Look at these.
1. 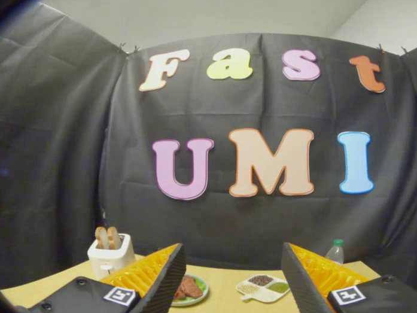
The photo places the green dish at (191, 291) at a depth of 47.4 cm.
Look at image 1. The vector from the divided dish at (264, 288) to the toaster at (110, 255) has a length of 51.1 cm.
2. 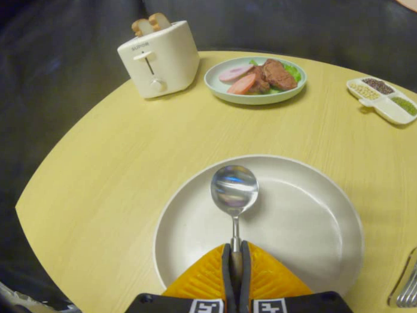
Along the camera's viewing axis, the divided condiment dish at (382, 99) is 26.6 cm out.
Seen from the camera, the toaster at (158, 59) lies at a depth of 34.1 cm.
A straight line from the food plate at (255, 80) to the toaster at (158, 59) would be 19.9 cm long.
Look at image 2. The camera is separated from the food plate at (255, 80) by 34.9 cm.
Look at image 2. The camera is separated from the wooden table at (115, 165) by 32.1 cm.
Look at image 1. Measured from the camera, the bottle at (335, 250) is 41.6 cm away.
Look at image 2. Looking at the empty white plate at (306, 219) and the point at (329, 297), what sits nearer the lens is the point at (329, 297).
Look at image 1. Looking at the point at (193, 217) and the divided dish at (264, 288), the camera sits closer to the divided dish at (264, 288).
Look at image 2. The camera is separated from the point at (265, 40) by 55.7 cm.
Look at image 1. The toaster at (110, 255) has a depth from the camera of 46.2 cm.
